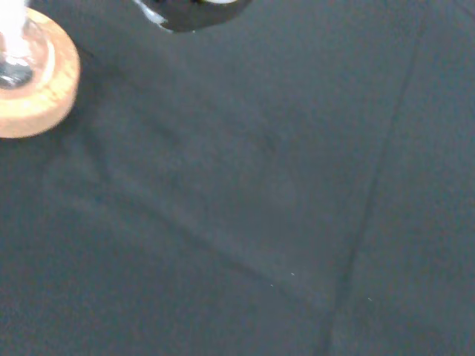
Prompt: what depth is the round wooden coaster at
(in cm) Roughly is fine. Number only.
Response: 27

